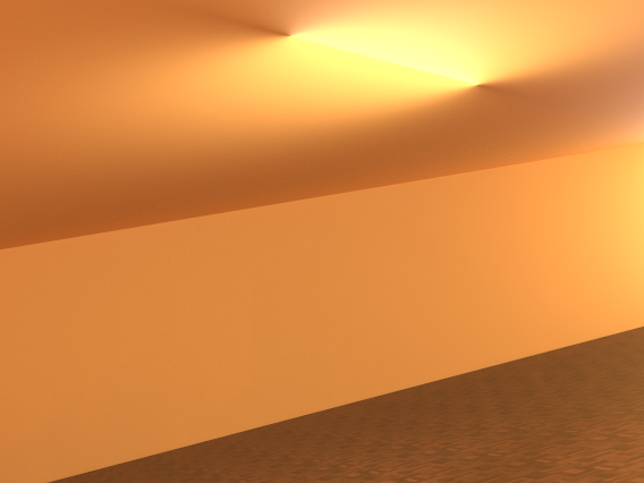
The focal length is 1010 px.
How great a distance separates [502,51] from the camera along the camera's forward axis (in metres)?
4.24

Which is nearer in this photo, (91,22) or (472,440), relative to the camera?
(91,22)

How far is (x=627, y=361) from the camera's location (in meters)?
6.91

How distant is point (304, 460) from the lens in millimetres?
5672

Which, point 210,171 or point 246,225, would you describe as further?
point 246,225

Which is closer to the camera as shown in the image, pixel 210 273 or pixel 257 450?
pixel 257 450

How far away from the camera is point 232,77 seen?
377 centimetres

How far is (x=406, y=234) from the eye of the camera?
28.4 ft

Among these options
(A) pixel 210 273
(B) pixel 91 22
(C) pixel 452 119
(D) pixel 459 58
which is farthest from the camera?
(A) pixel 210 273

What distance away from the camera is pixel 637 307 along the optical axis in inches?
368

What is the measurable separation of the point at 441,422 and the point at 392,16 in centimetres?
322

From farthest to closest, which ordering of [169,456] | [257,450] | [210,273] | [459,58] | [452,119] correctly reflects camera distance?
[210,273]
[169,456]
[257,450]
[452,119]
[459,58]

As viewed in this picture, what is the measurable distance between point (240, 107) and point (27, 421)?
4064 millimetres

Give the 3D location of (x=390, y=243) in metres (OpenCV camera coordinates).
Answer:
(0.59, 0.01, 8.60)

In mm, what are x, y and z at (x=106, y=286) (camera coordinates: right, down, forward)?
(-1627, 334, 7765)

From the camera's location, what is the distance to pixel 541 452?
4.33 m

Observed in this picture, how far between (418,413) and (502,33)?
335cm

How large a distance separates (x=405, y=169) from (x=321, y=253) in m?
1.11

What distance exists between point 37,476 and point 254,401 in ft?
5.45

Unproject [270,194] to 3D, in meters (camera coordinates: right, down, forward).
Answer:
(-0.38, -0.36, 7.58)

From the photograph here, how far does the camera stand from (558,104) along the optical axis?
606 cm

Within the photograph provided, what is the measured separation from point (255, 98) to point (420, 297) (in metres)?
4.69

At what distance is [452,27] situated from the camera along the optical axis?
3.67 meters
